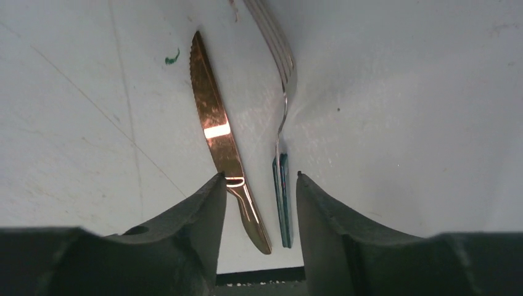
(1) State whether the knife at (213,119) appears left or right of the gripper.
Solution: left
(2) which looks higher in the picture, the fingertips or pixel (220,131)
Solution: pixel (220,131)
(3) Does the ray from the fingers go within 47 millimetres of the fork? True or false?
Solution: false
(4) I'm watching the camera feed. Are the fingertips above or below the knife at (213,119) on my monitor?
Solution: below
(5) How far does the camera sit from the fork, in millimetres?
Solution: 126 millimetres
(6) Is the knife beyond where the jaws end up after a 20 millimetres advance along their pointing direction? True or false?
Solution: true
